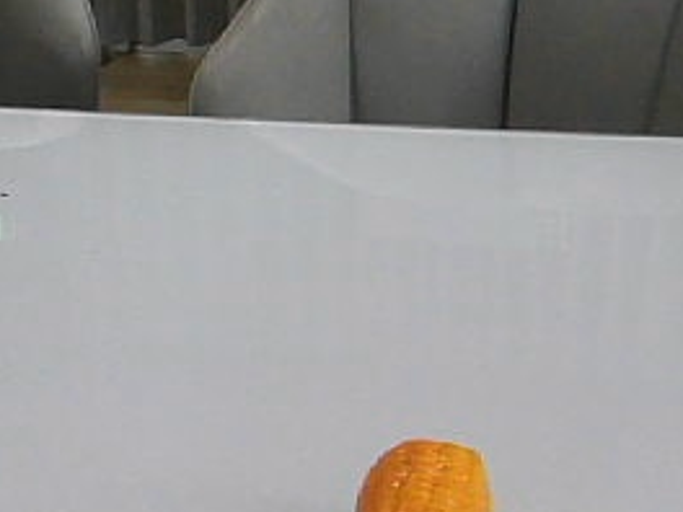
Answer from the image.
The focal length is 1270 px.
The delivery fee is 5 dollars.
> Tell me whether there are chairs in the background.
Yes, there are.
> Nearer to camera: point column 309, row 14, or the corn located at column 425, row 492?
corn located at column 425, row 492
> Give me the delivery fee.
5 dollars
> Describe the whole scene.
A smooth, pale grey-white tabletop fills most of the view, with an orange, bumpy object that looks like corn partly visible at the bottom edge. Behind the table are grey upholstered chairs, with a bit of brown floor showing between them.
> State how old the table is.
I can't tell the table's age from the photo.
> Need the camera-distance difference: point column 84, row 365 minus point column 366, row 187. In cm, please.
-21.9
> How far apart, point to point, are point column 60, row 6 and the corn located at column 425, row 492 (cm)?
82.7
